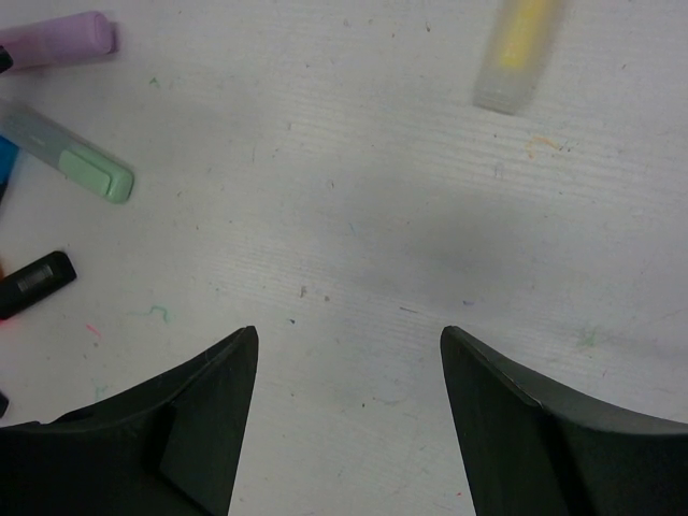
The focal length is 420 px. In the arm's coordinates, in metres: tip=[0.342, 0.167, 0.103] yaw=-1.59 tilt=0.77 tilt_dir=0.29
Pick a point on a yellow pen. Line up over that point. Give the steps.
Yellow pen: pixel (521, 34)
Where the gripper would land: (396, 272)
Offset right in the picture ≈ 0.058 m
Offset up in the picture ≈ 0.114 m
Picture right, in the arm's axes = (cos(yaw), sin(yaw)) = (cos(-1.59), sin(-1.59)) = (-0.019, -1.000)
Picture up, in the arm's axes = (-sin(yaw), cos(yaw)) = (1.000, -0.019)
Move = offset right * picture right + offset up * picture up = 0.058 * (-0.019, -1.000) + 0.114 * (1.000, -0.019) = (0.113, -0.060) m
Goal = tip + move = (0.342, 0.167) + (0.113, -0.060) = (0.455, 0.107) m
Distance to move = sqrt(0.113^2 + (-0.060)^2) = 0.128 m
Lined up already (within 0.02 m)? 0.128 >= 0.02, so no
